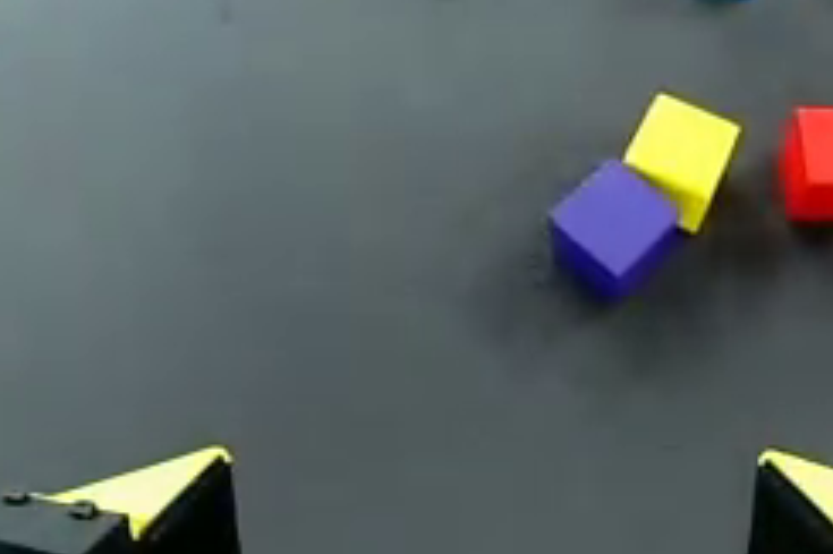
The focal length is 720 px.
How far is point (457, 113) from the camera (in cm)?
27.8
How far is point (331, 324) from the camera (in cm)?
24.5
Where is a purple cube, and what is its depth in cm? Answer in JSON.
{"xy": [613, 222], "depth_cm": 21.8}
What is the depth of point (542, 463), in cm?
21.6
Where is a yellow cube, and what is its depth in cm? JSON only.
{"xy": [681, 144], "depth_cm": 22.7}
